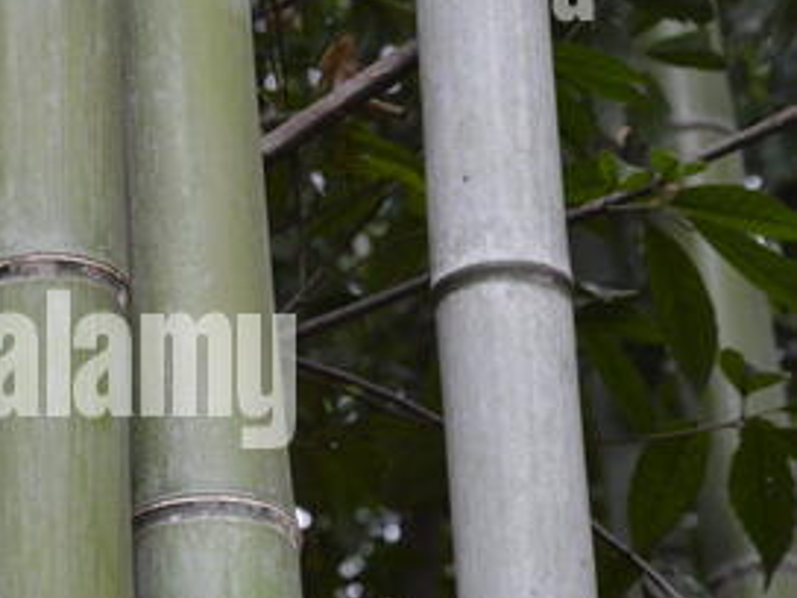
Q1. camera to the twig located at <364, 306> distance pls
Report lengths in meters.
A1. 2.64

